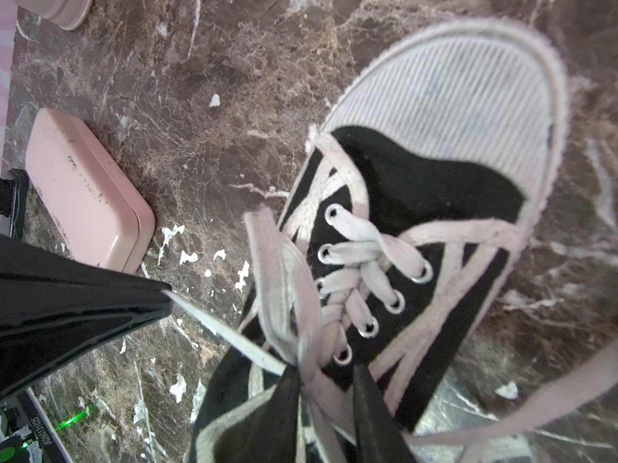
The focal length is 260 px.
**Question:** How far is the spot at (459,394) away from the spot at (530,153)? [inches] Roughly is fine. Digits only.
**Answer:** 4

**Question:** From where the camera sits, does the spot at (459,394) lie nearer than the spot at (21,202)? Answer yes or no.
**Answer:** yes

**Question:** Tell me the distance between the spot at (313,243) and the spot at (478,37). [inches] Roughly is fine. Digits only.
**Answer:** 3

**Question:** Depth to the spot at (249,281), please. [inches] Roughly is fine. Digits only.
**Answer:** 7

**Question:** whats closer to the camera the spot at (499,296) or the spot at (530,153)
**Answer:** spot at (530,153)

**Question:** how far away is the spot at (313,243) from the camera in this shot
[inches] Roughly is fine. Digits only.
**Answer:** 4

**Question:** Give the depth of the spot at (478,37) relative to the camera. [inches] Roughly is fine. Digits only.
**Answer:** 3

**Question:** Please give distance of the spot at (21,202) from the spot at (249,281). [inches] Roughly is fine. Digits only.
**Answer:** 15

